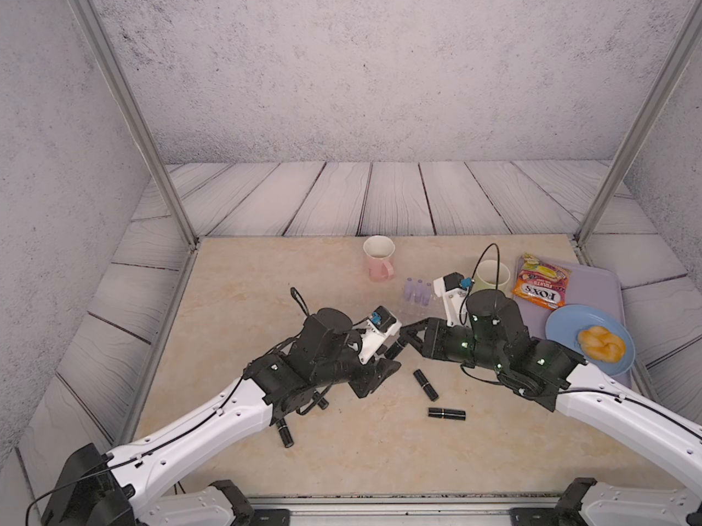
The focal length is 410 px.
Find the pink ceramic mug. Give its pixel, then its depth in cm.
(380, 249), 108.6 cm
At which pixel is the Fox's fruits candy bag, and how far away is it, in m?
(540, 283), 1.079 m
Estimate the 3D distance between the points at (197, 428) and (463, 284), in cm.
44.4
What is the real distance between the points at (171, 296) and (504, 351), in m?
0.945
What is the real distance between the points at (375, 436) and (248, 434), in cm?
40.5
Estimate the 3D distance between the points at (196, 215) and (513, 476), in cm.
104.4
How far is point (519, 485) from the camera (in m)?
0.806
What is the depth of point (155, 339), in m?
1.074
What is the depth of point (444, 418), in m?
0.881
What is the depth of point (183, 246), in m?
1.255
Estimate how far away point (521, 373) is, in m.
0.548
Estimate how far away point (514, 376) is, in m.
0.555
